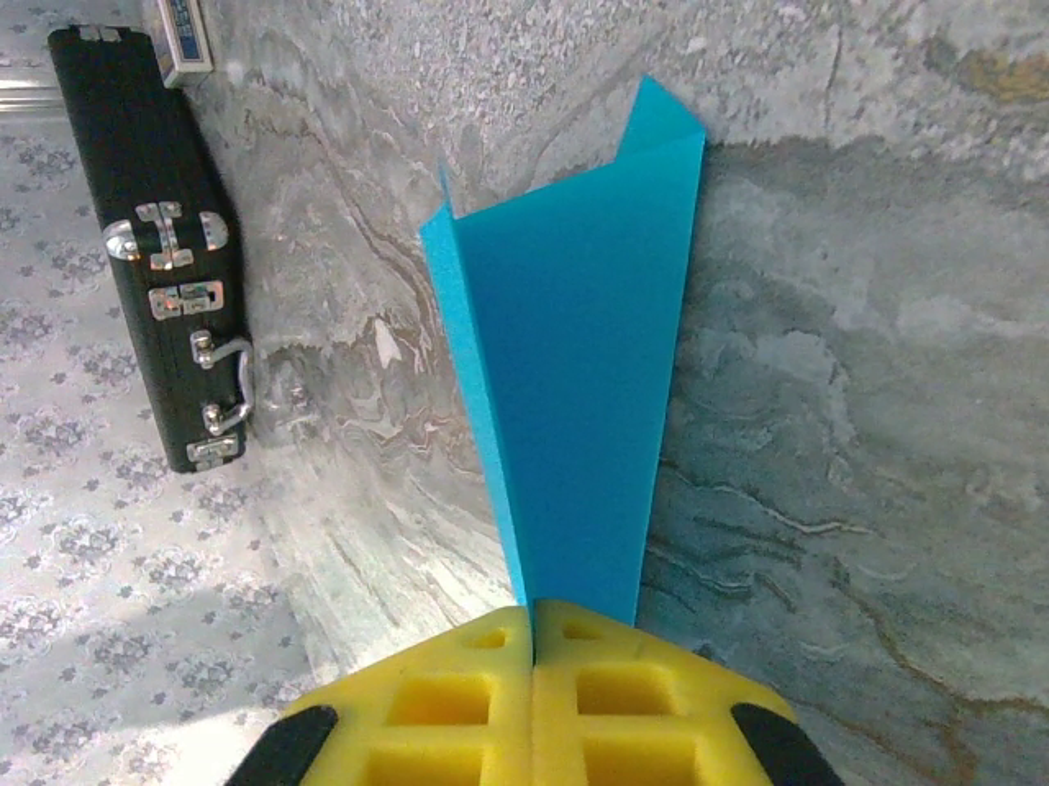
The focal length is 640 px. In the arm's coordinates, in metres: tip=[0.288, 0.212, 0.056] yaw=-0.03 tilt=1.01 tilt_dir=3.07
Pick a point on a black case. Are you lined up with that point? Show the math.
Black case: at (161, 205)
Where the gripper would land if it went straight down: (727, 541)
Offset right in the picture ~ -0.367 m
Offset up in the picture ~ 0.029 m
Picture right, in the arm's axes = (cos(yaw), sin(yaw)) = (cos(-0.03), sin(-0.03)) = (1.000, -0.030)
Picture up, in the arm's axes = (-sin(yaw), cos(yaw)) = (0.030, 1.000)
Move = offset right * picture right + offset up * picture up = -0.367 * (1.000, -0.030) + 0.029 * (0.030, 1.000) = (-0.366, 0.040) m
Goal = tip + move = (0.288, 0.212) + (-0.366, 0.040) = (-0.078, 0.252) m
Distance to move = sqrt((-0.366)**2 + 0.040**2) = 0.368 m
Lined up (within 0.02 m)? 0.368 >= 0.02, so no
